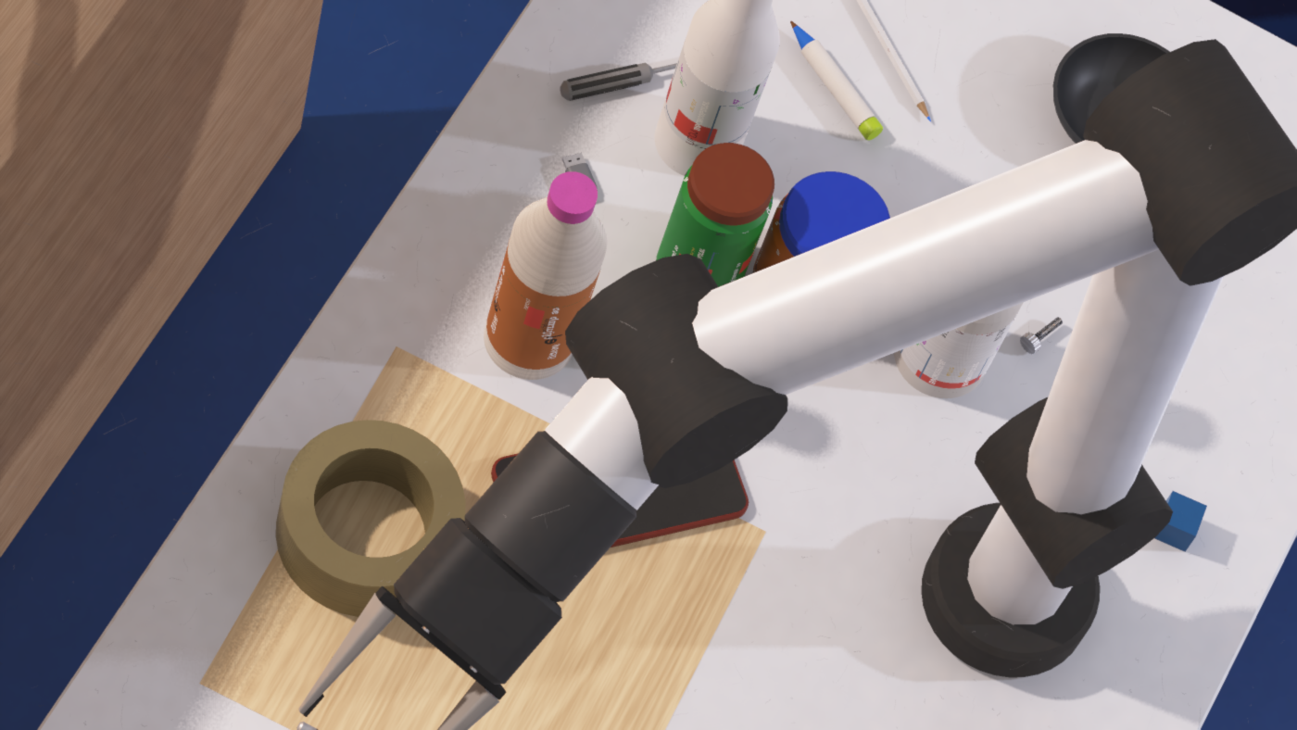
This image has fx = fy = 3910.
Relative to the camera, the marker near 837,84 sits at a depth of 2.70 metres.
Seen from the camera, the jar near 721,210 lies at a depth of 2.51 metres.
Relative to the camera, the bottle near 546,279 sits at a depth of 2.45 metres.
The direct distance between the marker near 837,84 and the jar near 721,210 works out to 0.23 metres.
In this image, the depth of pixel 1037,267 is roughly 2.00 metres.
